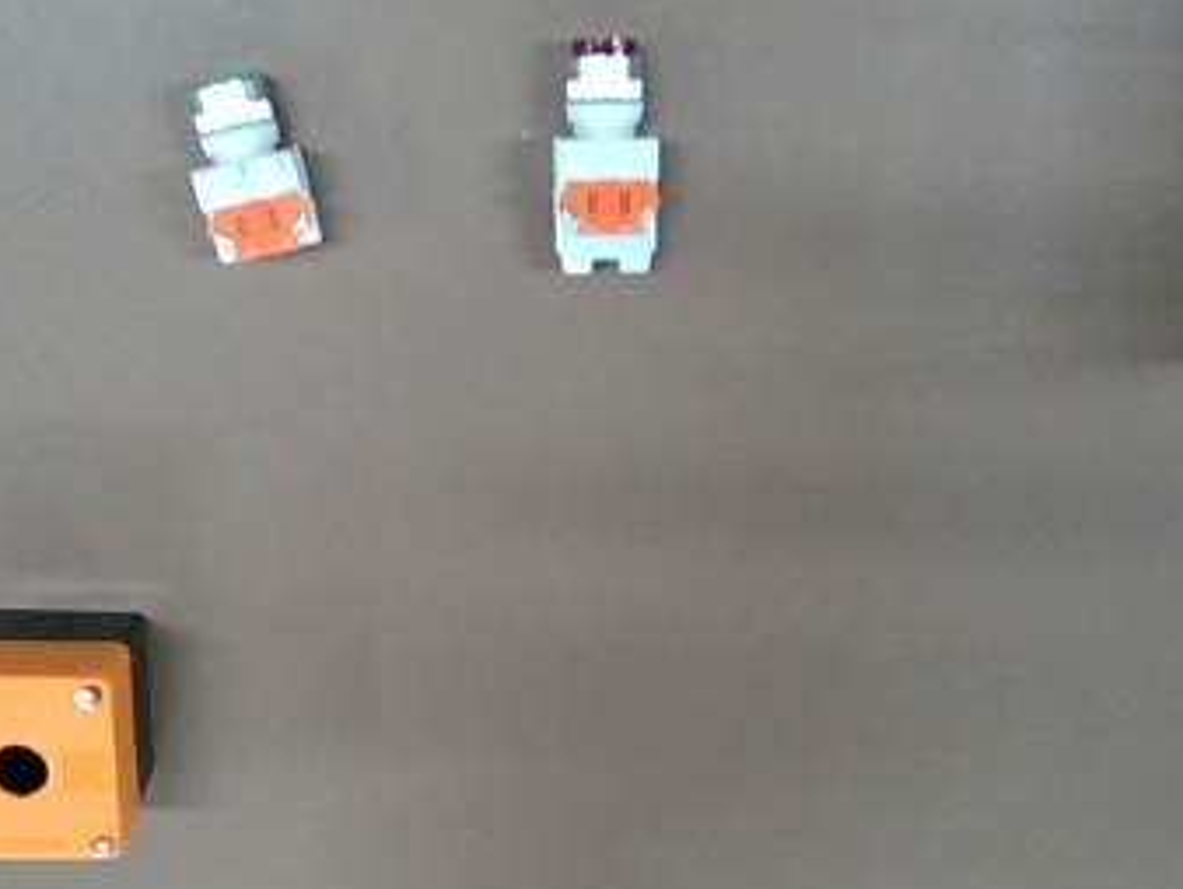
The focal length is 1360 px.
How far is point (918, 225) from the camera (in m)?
0.533
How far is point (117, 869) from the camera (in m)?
0.591
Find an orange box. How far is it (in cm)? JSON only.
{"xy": [29, 705], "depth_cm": 49.6}
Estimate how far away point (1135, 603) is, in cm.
59.5
